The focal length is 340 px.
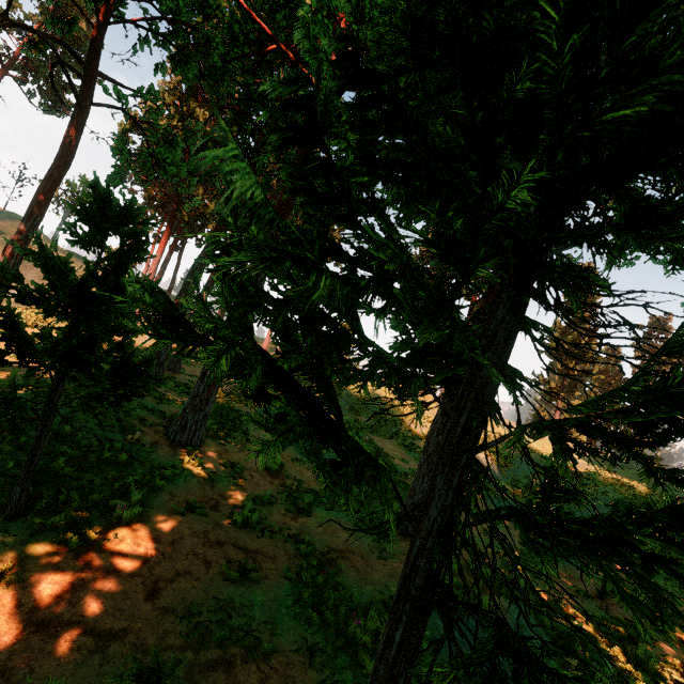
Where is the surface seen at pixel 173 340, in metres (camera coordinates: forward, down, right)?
(2.81, -0.01, -1.38)

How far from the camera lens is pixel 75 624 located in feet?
16.0

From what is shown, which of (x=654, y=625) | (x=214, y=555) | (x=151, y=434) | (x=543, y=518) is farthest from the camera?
(x=151, y=434)

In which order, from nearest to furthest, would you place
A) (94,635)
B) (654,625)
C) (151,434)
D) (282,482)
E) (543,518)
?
(654,625) → (543,518) → (94,635) → (151,434) → (282,482)

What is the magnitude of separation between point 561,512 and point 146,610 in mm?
6249

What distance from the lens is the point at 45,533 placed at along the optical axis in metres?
6.06

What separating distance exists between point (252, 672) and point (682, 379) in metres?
6.49

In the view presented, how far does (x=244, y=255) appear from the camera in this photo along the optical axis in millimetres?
1674

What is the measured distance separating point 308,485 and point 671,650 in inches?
471

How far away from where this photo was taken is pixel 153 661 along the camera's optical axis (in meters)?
4.70

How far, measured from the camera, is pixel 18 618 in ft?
15.5

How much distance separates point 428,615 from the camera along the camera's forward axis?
2.32m

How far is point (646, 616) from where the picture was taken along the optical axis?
9.52ft

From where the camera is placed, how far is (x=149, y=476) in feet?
27.8

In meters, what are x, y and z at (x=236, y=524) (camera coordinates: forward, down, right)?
(8.13, 4.33, -2.50)

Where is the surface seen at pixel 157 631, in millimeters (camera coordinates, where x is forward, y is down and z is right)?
(5148, 4352, -2775)

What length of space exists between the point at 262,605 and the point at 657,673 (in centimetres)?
1054

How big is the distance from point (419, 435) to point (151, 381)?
74.2ft

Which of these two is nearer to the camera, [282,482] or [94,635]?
[94,635]

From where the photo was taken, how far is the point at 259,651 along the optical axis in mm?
5418

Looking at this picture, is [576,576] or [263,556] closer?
[263,556]

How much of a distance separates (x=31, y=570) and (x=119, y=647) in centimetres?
209

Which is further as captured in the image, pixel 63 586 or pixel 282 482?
pixel 282 482
